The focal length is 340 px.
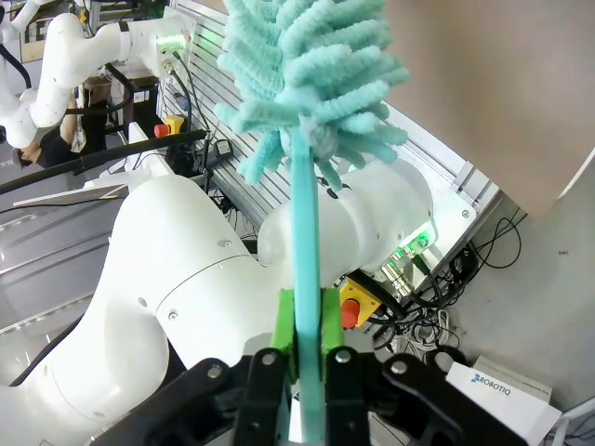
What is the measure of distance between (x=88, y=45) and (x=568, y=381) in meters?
1.975

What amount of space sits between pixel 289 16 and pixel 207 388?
0.419ft

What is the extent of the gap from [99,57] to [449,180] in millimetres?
852

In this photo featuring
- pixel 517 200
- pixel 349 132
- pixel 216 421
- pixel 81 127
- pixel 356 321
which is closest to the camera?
pixel 216 421

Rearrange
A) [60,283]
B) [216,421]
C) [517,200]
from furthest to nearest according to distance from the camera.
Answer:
[60,283]
[517,200]
[216,421]

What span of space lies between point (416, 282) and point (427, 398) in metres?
0.444

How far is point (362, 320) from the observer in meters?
0.574

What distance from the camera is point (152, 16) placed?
1.922 m

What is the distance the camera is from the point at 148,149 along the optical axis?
61.3cm

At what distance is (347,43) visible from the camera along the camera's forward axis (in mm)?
108

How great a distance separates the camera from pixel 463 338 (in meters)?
1.275

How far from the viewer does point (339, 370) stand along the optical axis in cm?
9.5

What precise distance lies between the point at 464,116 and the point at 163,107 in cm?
102.9

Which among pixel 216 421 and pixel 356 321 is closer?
pixel 216 421

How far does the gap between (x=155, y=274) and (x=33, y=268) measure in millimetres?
3259

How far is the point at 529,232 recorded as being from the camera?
3.167 feet

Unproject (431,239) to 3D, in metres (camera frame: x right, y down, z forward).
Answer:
(0.199, 0.014, 0.469)

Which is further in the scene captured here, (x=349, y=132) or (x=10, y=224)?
(x=10, y=224)

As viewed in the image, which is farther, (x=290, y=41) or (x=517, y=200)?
(x=517, y=200)

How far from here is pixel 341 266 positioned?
366mm

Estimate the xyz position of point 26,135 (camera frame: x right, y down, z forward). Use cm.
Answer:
(-83.7, -29.3, 76.3)

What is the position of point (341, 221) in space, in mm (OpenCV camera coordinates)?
(49, -9, 367)

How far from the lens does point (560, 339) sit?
94.3 centimetres
